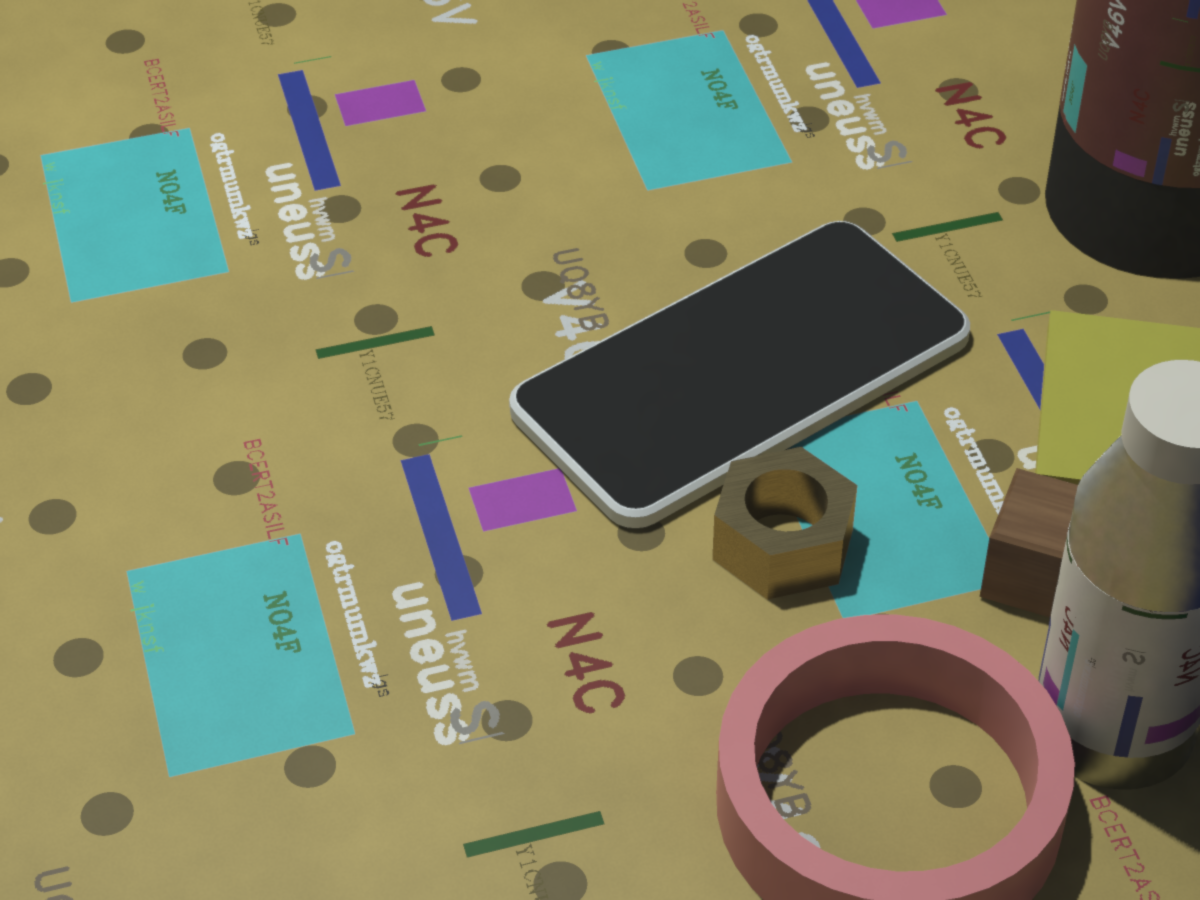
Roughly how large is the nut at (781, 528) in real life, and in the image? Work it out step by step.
Real size ≈ 4.8 cm
Endpoints: (764, 597), (802, 447)
Size in pixels = √((802 - 764)² + (597 - 447)²) = 155 px
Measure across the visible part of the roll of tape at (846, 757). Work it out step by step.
Real size ≈ 9.5 cm
Endpoints: (718, 757), (1073, 757)
Size in pixels = 1073 - 718 = 355 px
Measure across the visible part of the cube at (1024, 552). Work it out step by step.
Real size ≈ 3.9 cm
Endpoints: (1013, 606), (1041, 475)
Size in pixels = √((1041 - 1013)² + (606 - 475)²) = 134 px
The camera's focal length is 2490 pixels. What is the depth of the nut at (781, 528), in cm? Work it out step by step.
Depth = focal length · real size / size in pixels = 2490 · 4.8 / 155 = 77.1 cm
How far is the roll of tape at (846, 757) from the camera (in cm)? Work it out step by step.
Depth = focal length · real size / size in pixels = 2490 · 9.5 / 355 = 66.6 cm
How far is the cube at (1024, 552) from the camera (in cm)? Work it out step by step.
Depth = focal length · real size / size in pixels = 2490 · 3.9 / 134 = 72.5 cm
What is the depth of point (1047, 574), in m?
0.715
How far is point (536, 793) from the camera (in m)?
0.688
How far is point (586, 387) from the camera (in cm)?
78.3
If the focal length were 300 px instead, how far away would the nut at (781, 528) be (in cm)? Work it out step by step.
Depth = focal length · real size / size in pixels = 300 · 4.8 / 155 = 9.3 cm
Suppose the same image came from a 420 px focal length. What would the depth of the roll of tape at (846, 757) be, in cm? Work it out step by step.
Depth = focal length · real size / size in pixels = 420 · 9.5 / 355 = 11.2 cm
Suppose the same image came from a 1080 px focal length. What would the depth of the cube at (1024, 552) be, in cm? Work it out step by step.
Depth = focal length · real size / size in pixels = 1080 · 3.9 / 134 = 31.4 cm
